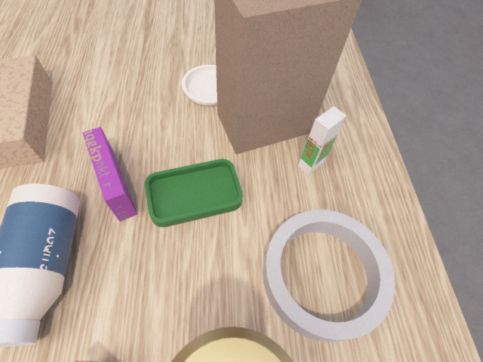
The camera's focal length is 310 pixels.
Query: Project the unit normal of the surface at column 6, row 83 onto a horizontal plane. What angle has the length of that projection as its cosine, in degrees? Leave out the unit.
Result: 90
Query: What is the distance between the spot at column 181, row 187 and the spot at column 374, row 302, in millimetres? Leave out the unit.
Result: 185
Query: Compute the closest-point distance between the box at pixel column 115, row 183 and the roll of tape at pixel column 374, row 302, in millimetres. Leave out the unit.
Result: 118
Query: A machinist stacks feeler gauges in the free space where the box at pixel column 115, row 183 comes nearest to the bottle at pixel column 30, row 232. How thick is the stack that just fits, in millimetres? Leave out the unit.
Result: 21
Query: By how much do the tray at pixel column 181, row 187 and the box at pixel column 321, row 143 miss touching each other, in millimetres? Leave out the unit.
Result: 64
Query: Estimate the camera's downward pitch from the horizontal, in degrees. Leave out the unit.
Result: 59
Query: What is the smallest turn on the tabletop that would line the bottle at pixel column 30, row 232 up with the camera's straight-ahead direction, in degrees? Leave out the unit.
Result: 9
